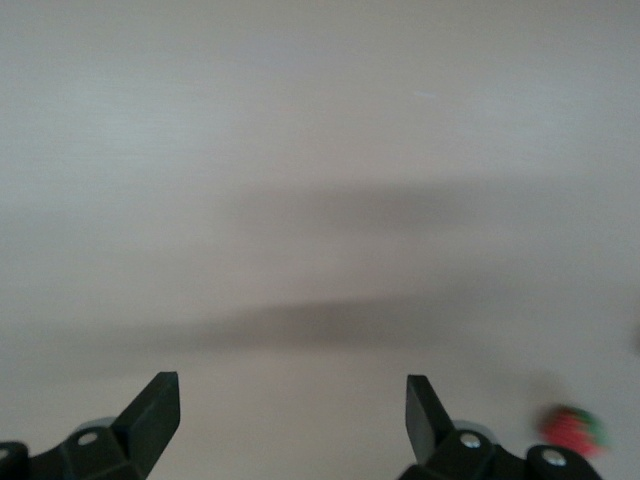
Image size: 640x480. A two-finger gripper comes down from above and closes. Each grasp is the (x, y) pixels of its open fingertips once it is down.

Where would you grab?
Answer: [[562, 397], [570, 444]]

